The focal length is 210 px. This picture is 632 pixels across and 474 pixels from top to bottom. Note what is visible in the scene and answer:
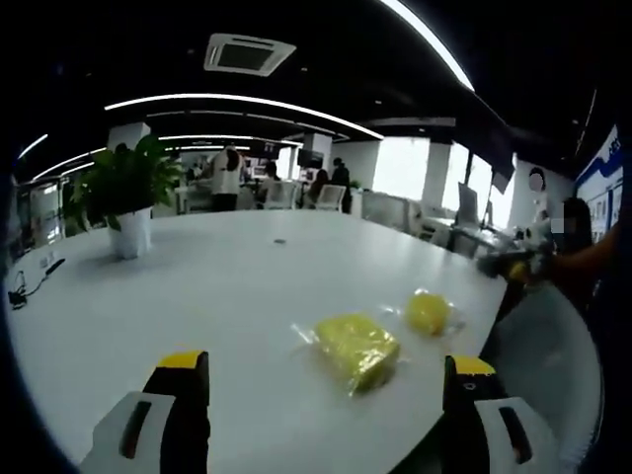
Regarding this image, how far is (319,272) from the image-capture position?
48.1cm

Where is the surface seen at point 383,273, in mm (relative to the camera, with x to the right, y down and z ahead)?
(145, 39, 522)

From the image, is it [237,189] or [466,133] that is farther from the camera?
[237,189]

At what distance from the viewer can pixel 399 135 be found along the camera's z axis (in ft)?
15.941

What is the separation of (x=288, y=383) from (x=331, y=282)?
0.258 m

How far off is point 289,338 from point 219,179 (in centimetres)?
266.5

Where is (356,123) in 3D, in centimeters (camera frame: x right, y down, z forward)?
(76.9, -344.8, 454.4)

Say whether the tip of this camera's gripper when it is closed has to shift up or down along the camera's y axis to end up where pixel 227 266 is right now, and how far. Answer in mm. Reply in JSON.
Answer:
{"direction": "up", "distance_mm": 32}

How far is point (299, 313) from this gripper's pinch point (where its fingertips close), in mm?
207

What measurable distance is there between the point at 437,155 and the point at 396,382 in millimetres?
5468

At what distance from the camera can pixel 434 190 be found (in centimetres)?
441.7

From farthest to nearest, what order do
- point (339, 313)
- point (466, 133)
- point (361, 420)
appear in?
point (466, 133) > point (339, 313) > point (361, 420)

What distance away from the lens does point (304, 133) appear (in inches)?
242.53

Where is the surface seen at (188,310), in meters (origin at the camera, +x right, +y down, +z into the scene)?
(-0.221, 0.083, 0.272)

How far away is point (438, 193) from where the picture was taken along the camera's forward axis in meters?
4.345

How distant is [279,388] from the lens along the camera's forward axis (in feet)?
0.620

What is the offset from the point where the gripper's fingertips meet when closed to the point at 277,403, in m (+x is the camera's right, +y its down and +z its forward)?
(-0.047, 0.096, 0.046)

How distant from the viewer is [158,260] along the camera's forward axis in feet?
1.310

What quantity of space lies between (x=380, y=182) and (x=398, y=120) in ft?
6.573

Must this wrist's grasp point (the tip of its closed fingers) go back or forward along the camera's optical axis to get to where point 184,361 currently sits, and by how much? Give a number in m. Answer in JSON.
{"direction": "back", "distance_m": 0.044}

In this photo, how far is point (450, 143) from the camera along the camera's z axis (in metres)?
3.843

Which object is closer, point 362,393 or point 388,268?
point 362,393

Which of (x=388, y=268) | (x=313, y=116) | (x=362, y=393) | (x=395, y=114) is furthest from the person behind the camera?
(x=313, y=116)

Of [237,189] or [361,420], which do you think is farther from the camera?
[237,189]

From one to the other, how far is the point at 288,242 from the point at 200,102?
192.52 inches

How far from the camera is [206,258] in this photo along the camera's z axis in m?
0.458

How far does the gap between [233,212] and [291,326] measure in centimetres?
89.8
